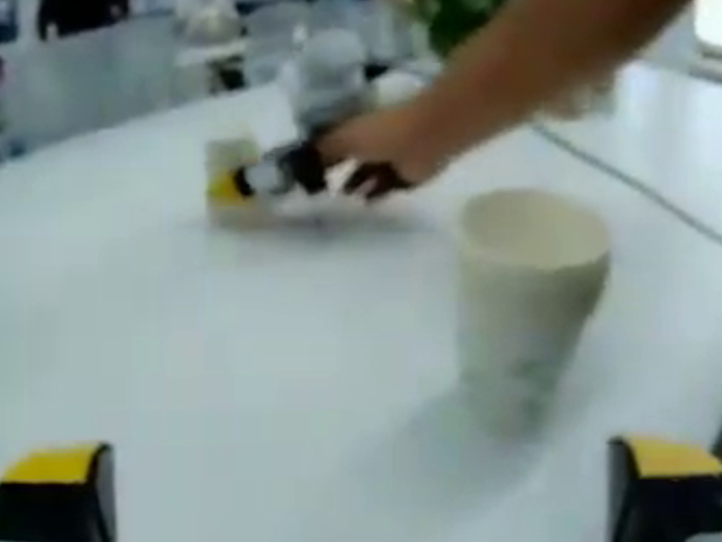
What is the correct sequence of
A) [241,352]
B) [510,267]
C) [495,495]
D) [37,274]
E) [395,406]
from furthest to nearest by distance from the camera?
[37,274], [241,352], [395,406], [495,495], [510,267]

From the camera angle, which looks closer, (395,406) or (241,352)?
(395,406)

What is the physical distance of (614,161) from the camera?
0.56 metres

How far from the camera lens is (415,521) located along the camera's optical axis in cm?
18.6

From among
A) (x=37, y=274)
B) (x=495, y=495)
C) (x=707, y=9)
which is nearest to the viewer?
(x=495, y=495)

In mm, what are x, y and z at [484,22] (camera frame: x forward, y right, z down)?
(693, 216, -424)

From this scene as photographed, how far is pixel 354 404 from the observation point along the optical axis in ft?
0.82

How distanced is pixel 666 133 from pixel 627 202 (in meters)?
0.41

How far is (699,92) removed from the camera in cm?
113.9

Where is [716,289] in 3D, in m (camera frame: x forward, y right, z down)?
(0.304, 0.299, 0.019)

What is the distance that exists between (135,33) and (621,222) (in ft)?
3.76

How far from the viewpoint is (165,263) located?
393 millimetres

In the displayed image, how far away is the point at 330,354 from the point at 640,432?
192 mm

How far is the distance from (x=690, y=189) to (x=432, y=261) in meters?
0.39

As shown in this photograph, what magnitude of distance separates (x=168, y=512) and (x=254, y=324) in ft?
0.50

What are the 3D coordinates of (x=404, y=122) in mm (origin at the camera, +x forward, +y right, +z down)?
(352, 35, -117)

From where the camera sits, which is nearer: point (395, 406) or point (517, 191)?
point (517, 191)

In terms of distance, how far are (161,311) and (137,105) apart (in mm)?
924

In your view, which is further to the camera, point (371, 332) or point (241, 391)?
point (371, 332)

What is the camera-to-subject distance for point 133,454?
21.8cm

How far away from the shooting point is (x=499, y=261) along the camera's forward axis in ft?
0.55

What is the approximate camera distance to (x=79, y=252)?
0.42 m

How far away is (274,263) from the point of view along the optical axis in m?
0.38
